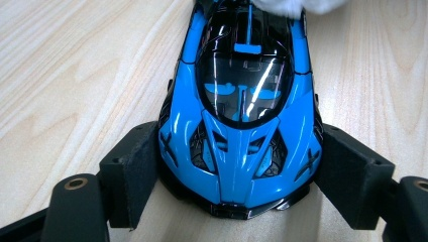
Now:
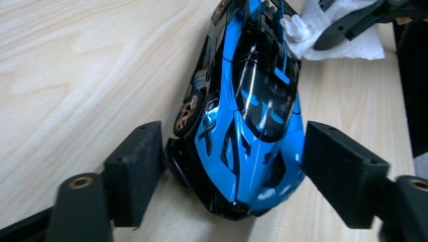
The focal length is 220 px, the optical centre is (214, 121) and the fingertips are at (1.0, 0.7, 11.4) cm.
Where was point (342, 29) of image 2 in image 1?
out of view
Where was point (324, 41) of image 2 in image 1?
out of view
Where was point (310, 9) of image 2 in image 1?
out of view
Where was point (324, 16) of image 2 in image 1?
out of view
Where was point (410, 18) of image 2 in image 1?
out of view
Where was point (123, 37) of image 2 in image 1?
[118, 51]
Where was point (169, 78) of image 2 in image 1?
[168, 77]
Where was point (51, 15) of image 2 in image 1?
[55, 53]
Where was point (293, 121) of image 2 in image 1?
[300, 83]
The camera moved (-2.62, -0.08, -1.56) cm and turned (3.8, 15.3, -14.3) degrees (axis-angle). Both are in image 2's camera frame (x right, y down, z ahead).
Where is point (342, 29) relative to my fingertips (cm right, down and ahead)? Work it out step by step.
In image 1: out of view, so can't triangulate
Depth: about 13.7 cm
Right of the camera = (x - centre x) * depth / focal length = (342 - 214) * 13.7 / 220 = 8.0 cm
Down from the camera = (y - centre y) * depth / focal length = (29 - 121) * 13.7 / 220 = -5.7 cm
Offset = (right, down, depth) - fingertips = (8.0, -5.7, 13.7) - (1.0, 0.7, 11.4) = (7.0, -6.4, 2.3) cm
If I closed now, would that point be between the fingertips? no
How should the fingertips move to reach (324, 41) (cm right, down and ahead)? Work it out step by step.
In image 1: out of view, so can't triangulate
Depth: about 14.2 cm
Right of the camera = (x - centre x) * depth / focal length = (324 - 214) * 14.2 / 220 = 7.1 cm
Down from the camera = (y - centre y) * depth / focal length = (41 - 121) * 14.2 / 220 = -5.2 cm
Offset = (right, down, depth) - fingertips = (7.1, -5.2, 14.2) - (1.0, 0.7, 11.4) = (6.1, -5.9, 2.8) cm
If I closed now, would that point be between the fingertips? no
